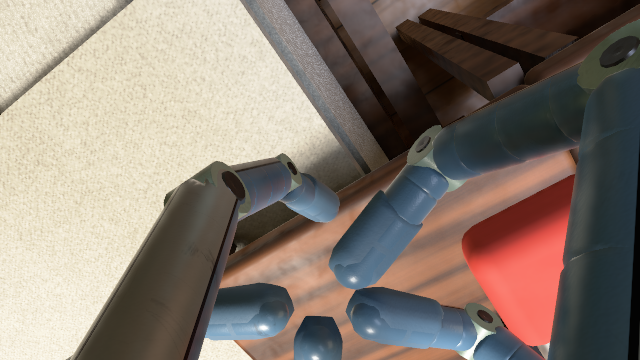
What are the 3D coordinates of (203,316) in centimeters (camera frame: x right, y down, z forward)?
(-1.7, 2.0, 6.1)

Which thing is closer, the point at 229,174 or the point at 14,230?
the point at 229,174

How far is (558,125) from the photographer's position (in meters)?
0.073

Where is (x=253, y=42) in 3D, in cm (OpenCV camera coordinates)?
(-7.7, -15.8, 48.1)

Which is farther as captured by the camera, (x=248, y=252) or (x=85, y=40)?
(x=85, y=40)

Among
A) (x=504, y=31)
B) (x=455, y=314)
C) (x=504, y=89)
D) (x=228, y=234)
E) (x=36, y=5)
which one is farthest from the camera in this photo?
(x=504, y=31)

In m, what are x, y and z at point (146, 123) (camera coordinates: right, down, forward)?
(-0.218, -0.071, 0.524)

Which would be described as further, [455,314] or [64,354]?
[64,354]

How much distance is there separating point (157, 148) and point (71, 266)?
0.809 feet

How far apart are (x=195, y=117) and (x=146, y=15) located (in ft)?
0.411

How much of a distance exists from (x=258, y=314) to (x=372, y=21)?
27.92 inches

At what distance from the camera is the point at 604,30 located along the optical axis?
39.6cm

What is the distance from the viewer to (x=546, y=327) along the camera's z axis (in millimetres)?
201

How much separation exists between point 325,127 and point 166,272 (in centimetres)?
46.7

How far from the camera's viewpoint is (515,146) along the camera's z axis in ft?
0.267

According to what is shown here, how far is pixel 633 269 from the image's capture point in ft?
0.138

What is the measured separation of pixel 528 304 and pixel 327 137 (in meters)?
0.360

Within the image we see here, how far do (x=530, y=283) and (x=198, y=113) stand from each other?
429mm

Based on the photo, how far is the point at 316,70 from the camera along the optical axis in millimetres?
629

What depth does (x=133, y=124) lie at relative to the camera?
1.724 feet

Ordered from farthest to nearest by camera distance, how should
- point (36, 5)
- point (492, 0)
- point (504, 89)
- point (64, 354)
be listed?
point (492, 0) > point (64, 354) > point (36, 5) > point (504, 89)

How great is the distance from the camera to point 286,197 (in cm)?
14.2

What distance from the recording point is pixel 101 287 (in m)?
0.635
